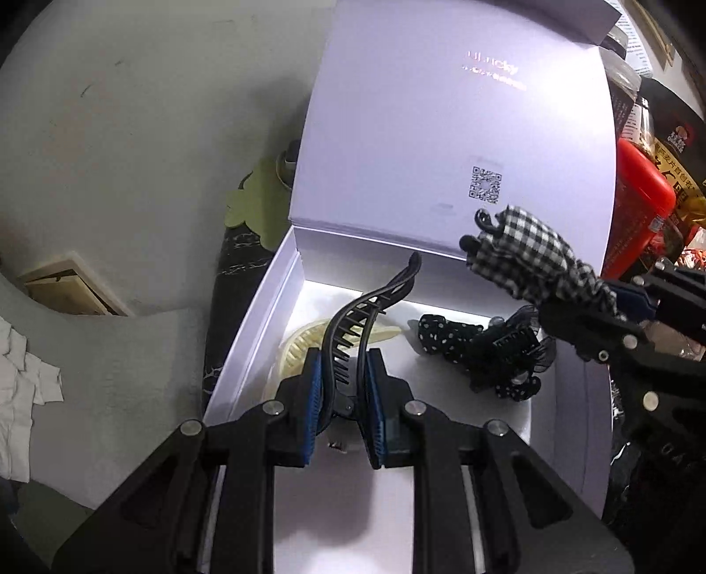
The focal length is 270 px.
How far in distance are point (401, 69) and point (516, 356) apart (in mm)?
176

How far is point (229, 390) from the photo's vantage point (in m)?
0.115

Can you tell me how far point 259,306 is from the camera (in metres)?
0.138

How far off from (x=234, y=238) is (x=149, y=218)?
0.250m

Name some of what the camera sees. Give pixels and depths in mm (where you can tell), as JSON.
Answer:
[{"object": "black polka-dot hair clip", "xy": [481, 353]}, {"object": "white box", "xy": [246, 335], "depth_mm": 129}, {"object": "black banana hair clip", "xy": [353, 326]}, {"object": "cream-coloured hair clip", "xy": [300, 349]}]

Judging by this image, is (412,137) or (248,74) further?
(248,74)

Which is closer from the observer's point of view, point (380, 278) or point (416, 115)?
point (416, 115)

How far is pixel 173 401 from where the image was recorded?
400 mm

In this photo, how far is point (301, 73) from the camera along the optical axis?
230mm

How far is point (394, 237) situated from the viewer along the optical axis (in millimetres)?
155

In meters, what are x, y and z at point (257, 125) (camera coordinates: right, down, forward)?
(-0.105, -0.190, 0.275)

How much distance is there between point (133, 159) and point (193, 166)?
10.0 centimetres

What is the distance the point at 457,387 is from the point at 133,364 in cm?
59.5

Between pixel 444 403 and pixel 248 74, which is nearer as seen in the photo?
pixel 444 403

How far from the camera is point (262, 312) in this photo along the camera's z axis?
14.4 centimetres

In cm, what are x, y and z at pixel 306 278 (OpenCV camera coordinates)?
(-2.9, -0.4, 20.2)

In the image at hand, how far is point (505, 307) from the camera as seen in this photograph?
175mm

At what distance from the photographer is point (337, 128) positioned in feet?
0.471
